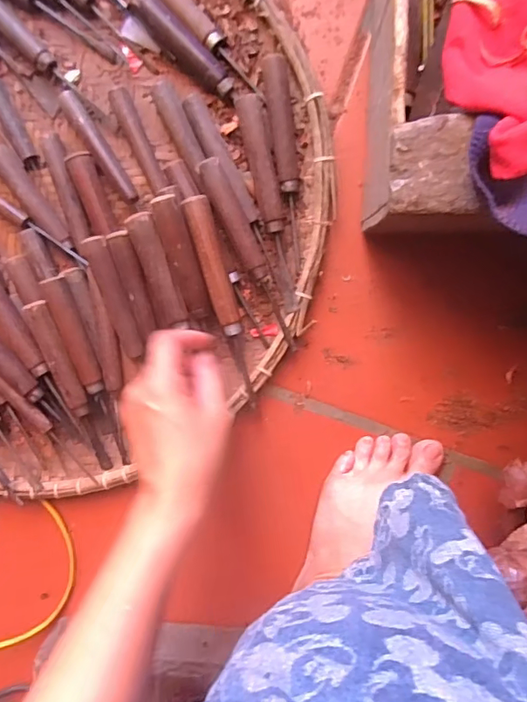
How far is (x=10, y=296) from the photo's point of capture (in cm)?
46.0

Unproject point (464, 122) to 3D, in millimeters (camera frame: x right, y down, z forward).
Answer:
(123, -140, 312)

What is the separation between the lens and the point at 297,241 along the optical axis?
448 mm

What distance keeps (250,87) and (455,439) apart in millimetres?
364

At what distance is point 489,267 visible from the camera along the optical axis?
1.451 feet

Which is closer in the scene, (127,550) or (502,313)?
(127,550)

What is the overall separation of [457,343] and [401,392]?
67 mm

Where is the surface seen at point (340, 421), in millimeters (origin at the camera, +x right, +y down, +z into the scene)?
(74, 68, 479)

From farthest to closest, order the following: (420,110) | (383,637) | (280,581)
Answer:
(280,581)
(420,110)
(383,637)

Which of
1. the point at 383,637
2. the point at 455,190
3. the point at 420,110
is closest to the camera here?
the point at 383,637

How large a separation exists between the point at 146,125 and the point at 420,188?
25.7cm

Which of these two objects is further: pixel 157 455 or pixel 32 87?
pixel 32 87

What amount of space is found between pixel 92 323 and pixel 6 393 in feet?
0.328

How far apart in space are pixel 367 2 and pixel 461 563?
0.435 meters

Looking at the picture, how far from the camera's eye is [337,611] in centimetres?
19.6

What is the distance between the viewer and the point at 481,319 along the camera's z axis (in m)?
0.456

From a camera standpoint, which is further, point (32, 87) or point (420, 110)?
point (32, 87)

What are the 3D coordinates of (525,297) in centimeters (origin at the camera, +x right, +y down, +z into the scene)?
(22.8, -4.6, 43.8)

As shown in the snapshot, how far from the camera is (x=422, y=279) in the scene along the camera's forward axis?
45.5cm

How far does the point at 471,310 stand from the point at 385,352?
85mm

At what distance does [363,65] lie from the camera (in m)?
0.435

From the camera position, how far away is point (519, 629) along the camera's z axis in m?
0.179

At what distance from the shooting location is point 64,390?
17.66 inches
